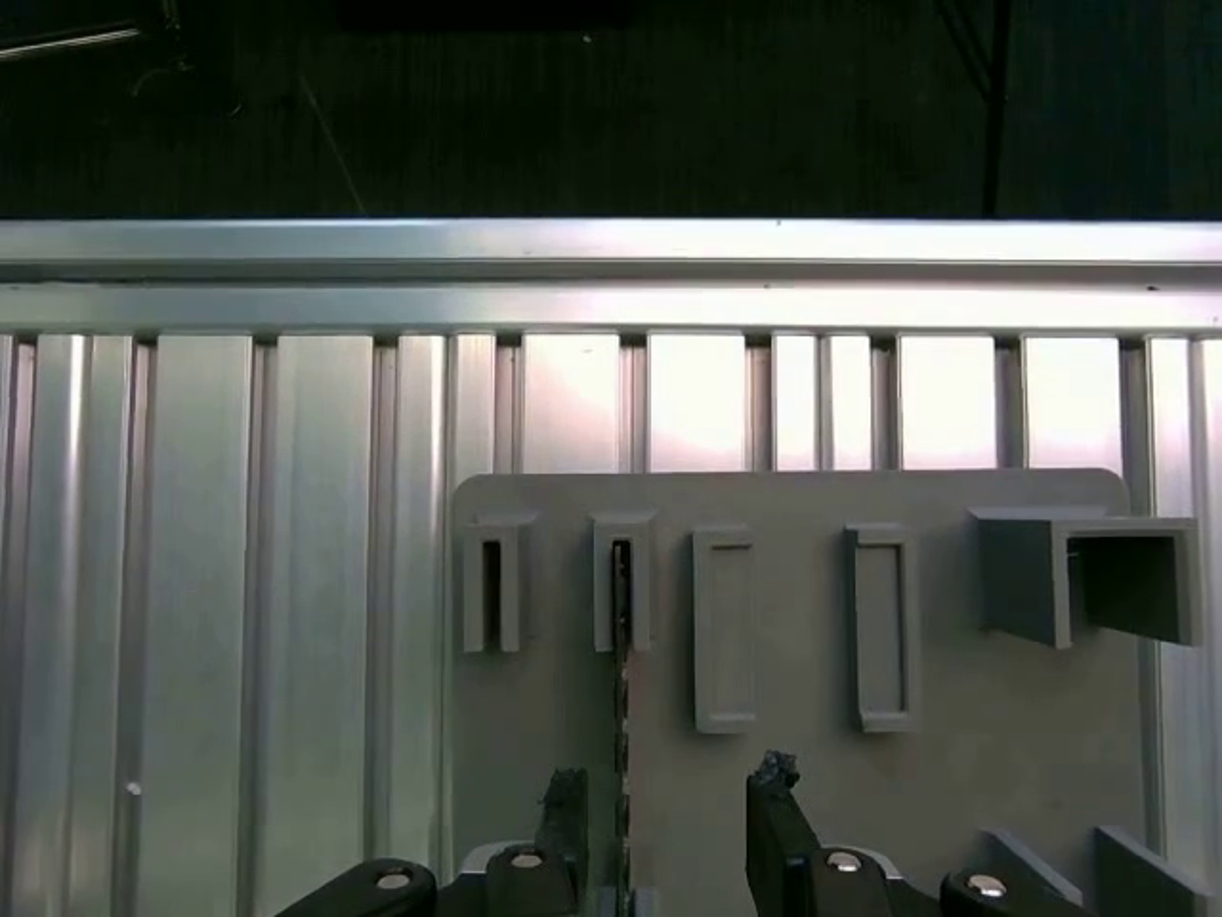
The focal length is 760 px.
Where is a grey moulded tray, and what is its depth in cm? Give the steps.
Pixel: (919, 631)
Edge pixels: (451, 695), (1138, 692)
Size in the image = sqrt((1138 - 451)**2 + (695 - 692)**2) = 687 px
Actual size ~ 20.9 cm
Distance = focal length * actual size / size in the image = 760 * 20.9 / 687 = 23.1 cm
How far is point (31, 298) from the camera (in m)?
0.242
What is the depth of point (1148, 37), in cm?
109.1
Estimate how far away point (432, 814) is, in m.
0.233
